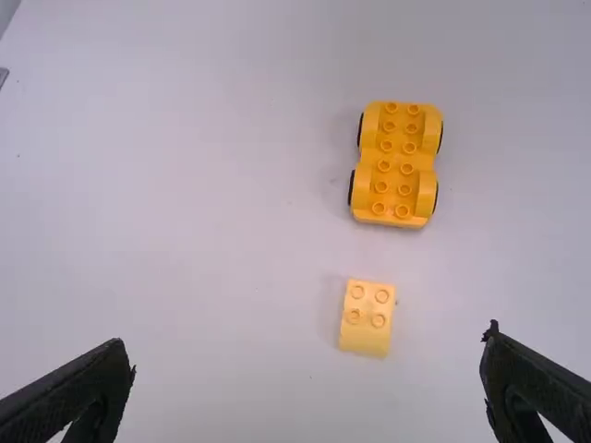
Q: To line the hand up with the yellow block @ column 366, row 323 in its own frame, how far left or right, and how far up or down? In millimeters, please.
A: right: 40 and down: 86
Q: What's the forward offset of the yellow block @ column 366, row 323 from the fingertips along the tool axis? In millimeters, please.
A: 110
